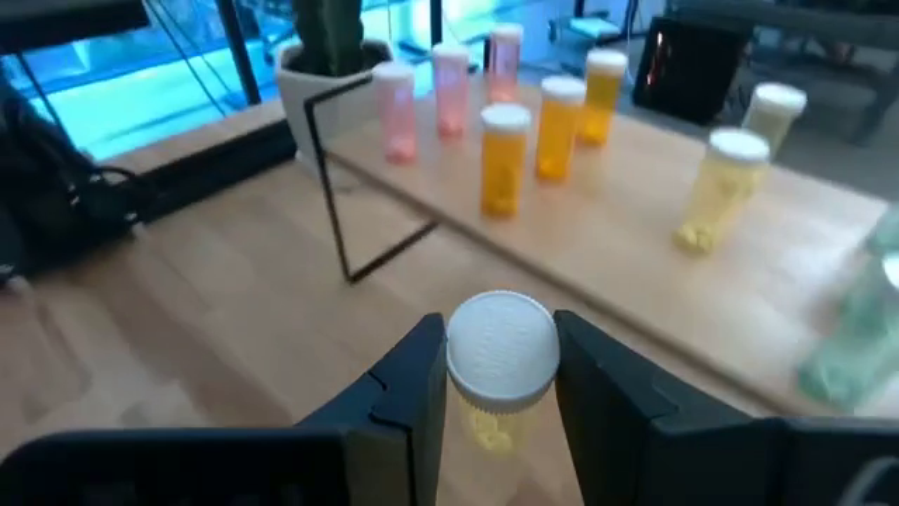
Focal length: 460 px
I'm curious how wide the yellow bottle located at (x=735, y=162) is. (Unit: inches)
Roughly 1.1 in.

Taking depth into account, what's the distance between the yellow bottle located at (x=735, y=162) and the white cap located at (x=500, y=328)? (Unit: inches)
It's about 6.9 in.

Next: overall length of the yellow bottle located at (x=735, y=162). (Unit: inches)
It's 2.7 in long.

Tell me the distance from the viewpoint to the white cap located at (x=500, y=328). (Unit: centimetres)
Approximately 9.9 cm.

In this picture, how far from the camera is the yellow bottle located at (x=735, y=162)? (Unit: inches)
Somewhere near 8.3 in.

